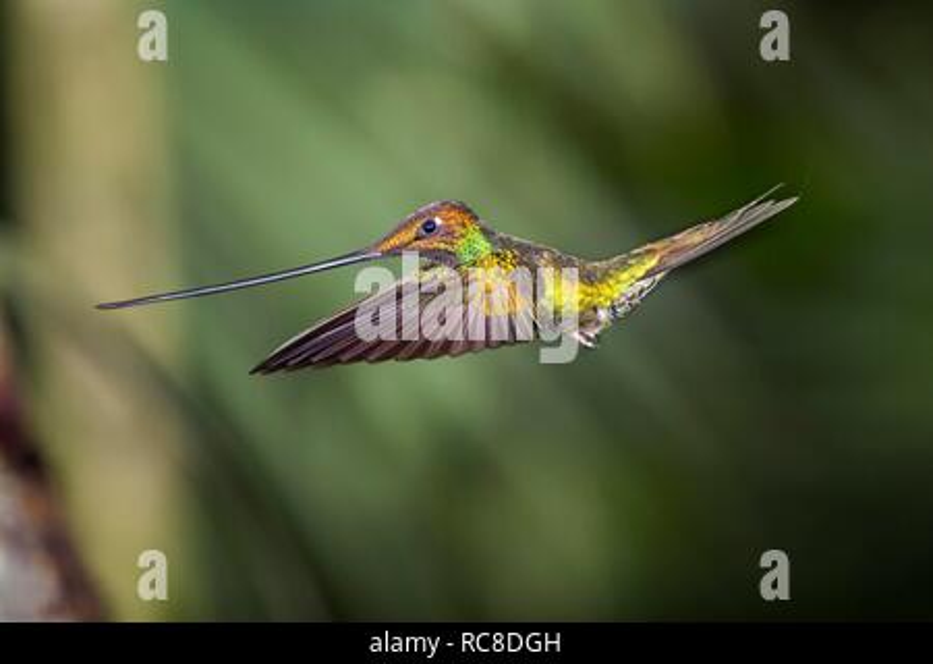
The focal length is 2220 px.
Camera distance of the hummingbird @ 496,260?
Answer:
26.4 inches
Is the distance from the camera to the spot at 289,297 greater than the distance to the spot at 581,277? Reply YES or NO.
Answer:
YES
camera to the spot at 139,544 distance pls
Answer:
34.1 inches
